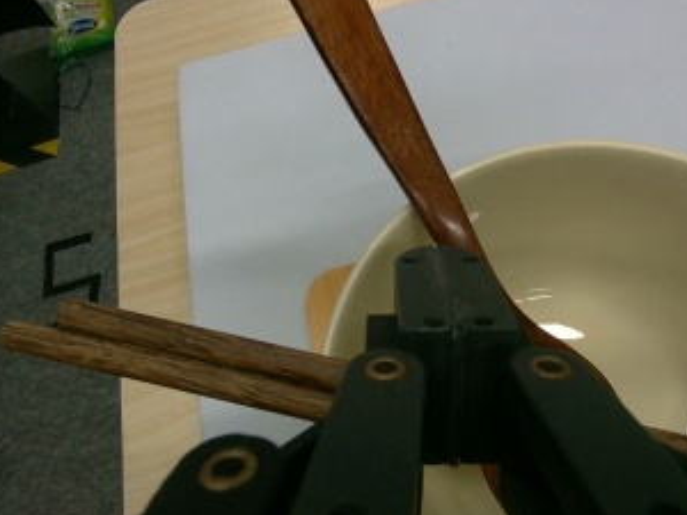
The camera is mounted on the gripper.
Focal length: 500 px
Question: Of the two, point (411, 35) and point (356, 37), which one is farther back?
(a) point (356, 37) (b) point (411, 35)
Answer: b

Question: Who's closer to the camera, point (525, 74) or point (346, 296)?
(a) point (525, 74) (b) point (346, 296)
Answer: b

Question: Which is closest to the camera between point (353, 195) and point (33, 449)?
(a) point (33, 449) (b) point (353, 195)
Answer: b

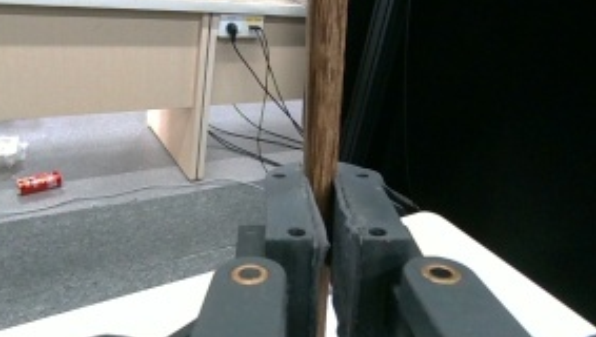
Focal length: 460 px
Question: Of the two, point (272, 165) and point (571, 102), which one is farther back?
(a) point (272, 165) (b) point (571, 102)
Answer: a

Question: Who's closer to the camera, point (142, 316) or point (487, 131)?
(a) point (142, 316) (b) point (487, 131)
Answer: a

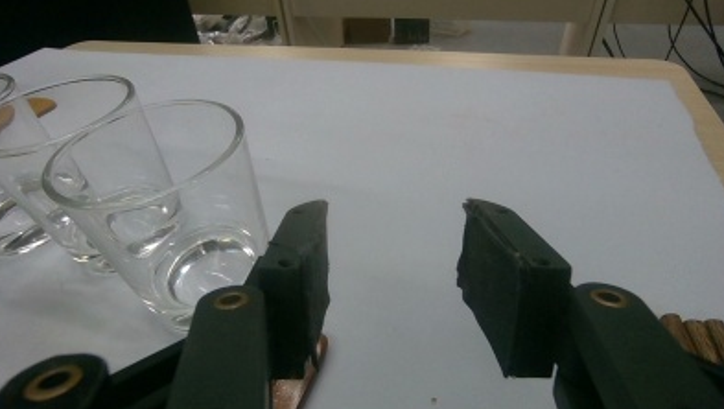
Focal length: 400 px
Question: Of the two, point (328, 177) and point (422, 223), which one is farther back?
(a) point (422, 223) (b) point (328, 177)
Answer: b

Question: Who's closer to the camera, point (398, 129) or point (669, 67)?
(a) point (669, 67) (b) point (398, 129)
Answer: b

